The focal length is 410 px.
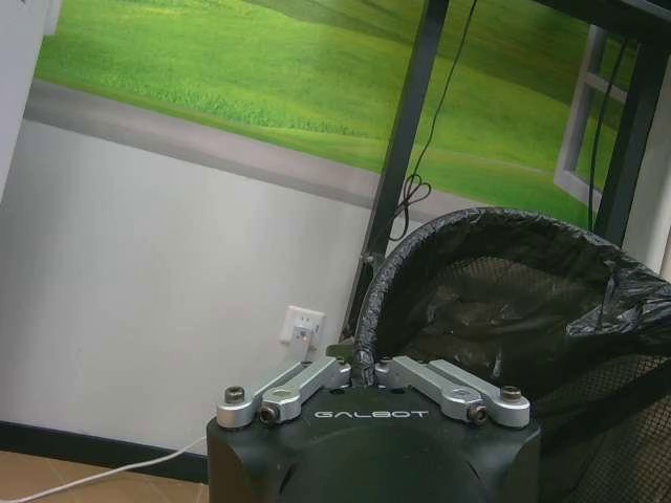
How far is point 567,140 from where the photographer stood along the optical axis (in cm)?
101.5

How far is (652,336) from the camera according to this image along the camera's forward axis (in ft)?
0.773

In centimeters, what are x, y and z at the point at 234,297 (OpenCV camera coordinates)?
(-22.9, 9.0, 92.2)

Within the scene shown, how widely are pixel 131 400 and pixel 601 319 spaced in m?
0.938

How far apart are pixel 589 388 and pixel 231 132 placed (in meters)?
0.842

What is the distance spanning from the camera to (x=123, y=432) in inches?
35.50

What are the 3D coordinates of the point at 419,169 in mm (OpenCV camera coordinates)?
(195, -206, 968)

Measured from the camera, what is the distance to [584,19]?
81.5cm

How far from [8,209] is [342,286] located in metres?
0.724

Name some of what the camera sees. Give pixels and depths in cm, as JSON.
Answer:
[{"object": "bin", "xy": [503, 313], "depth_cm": 26.4}]

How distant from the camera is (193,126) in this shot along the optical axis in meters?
0.895

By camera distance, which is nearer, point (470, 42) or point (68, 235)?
point (68, 235)

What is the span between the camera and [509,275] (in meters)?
0.265

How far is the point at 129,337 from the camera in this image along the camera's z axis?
89.6cm

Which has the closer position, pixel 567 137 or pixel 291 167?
pixel 291 167

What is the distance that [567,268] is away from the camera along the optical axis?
26.1cm

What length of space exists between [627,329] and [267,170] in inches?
31.04
